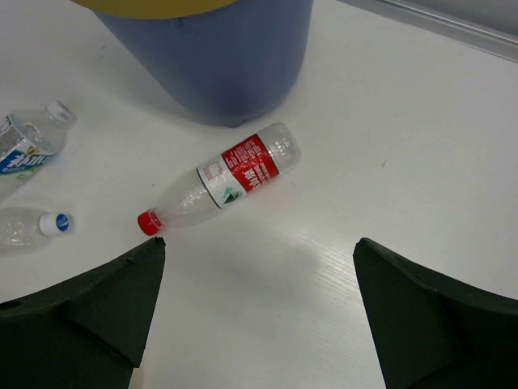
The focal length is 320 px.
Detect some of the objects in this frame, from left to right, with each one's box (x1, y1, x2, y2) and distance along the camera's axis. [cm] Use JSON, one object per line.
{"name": "clear plastic bottle", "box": [0, 101, 76, 202], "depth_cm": 42.9}
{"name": "clear plastic bottle", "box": [0, 207, 71, 254], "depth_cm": 46.5}
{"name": "blue trash bin", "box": [94, 0, 313, 126], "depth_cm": 29.9}
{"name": "clear plastic bottle", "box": [138, 123, 300, 236], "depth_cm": 39.5}

